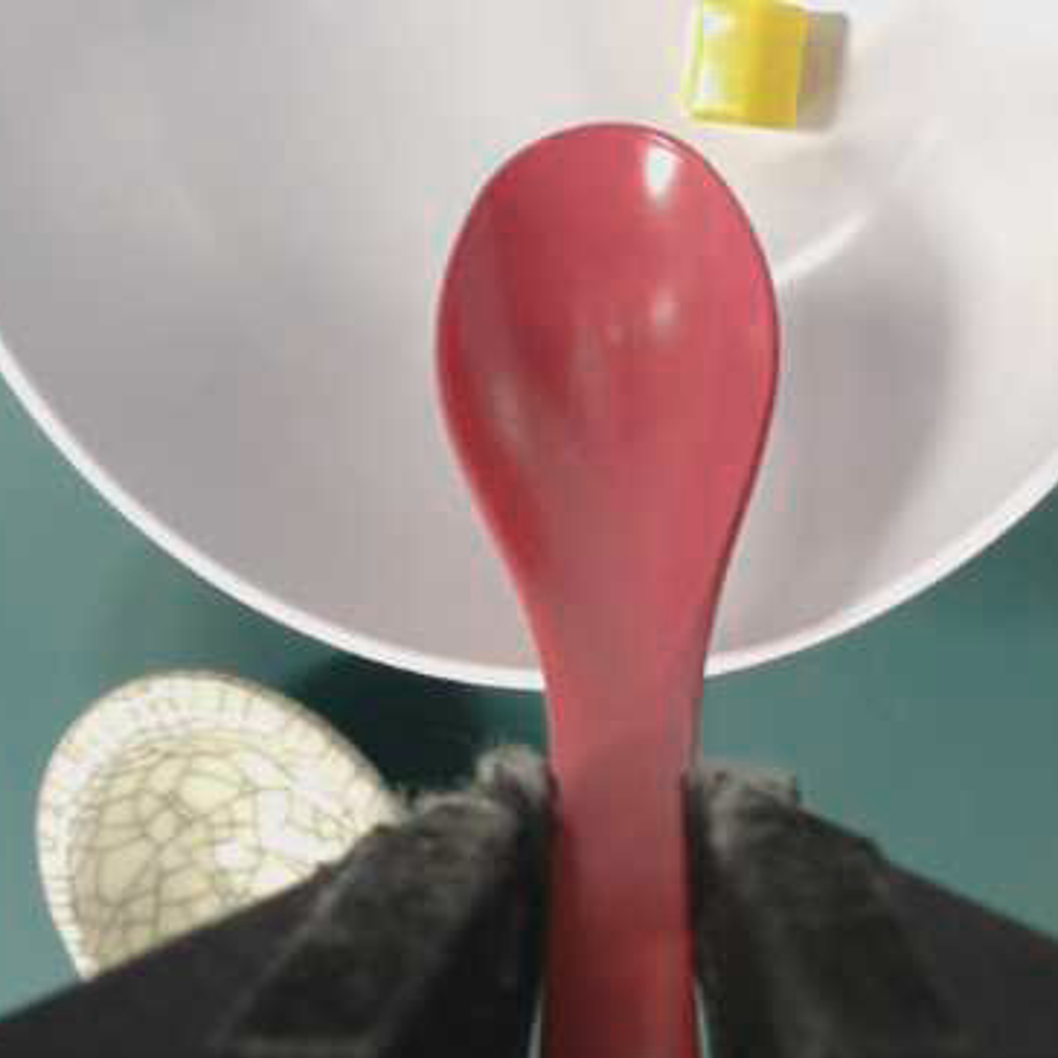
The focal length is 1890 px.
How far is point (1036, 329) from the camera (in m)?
0.208
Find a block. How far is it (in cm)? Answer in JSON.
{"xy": [751, 62], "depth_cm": 22.5}
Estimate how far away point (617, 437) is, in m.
0.177
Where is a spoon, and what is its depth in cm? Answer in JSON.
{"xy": [608, 379], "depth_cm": 17.9}
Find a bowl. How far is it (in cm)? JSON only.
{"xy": [164, 289], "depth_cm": 23.5}
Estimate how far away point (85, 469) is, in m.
0.223
